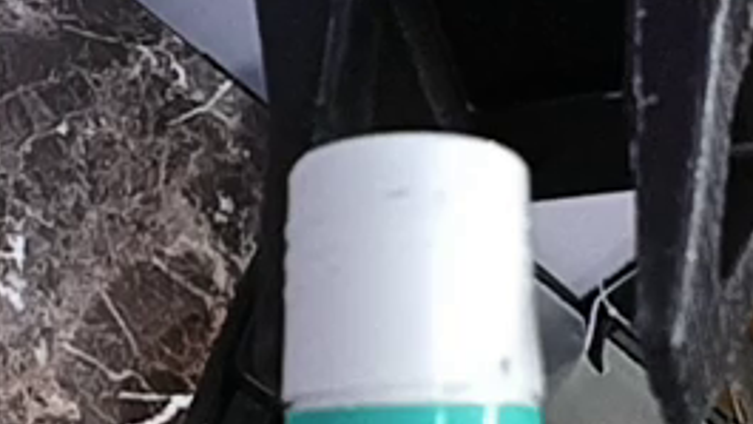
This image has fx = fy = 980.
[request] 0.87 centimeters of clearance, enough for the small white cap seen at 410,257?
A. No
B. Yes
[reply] A
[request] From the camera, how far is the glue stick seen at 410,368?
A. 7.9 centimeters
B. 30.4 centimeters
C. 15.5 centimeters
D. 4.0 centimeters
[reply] A
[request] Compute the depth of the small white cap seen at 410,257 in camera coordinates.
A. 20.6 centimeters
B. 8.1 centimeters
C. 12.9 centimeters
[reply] B
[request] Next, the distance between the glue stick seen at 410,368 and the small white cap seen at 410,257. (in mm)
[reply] 9 millimeters
